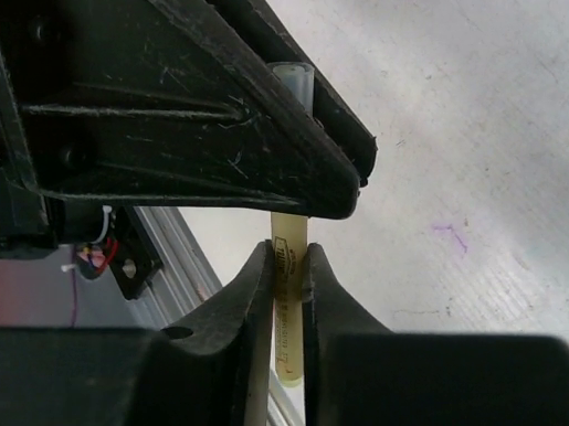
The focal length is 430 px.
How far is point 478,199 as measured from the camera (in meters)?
0.253

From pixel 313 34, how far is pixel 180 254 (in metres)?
0.239

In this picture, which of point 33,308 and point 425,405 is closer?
point 425,405

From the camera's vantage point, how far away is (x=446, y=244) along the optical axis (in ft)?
0.873

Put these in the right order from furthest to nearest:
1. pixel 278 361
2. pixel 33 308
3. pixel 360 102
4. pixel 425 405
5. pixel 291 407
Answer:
pixel 33 308 → pixel 291 407 → pixel 360 102 → pixel 278 361 → pixel 425 405

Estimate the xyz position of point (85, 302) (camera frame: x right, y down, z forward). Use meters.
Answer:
(-0.244, 0.110, 0.546)

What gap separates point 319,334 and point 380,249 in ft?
0.750

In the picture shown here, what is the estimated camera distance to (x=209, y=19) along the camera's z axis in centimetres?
9.2

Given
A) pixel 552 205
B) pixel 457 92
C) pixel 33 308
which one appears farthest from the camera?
pixel 33 308

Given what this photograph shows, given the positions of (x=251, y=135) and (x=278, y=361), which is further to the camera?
(x=278, y=361)

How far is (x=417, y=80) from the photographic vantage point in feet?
0.898

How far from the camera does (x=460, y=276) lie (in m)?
0.261

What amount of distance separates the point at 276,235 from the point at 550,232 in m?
0.178

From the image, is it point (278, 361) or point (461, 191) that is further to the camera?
point (461, 191)

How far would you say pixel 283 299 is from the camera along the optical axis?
141mm

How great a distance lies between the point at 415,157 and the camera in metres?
0.276

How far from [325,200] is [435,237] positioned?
0.604ft

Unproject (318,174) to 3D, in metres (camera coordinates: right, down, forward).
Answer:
(0.008, -0.009, 0.105)

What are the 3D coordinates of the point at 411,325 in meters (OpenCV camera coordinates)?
(0.084, 0.074, 0.283)

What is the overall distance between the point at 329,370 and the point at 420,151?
251 mm

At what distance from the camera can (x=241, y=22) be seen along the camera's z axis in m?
0.108

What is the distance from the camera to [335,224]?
1.039 feet

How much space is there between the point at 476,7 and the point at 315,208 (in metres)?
0.213
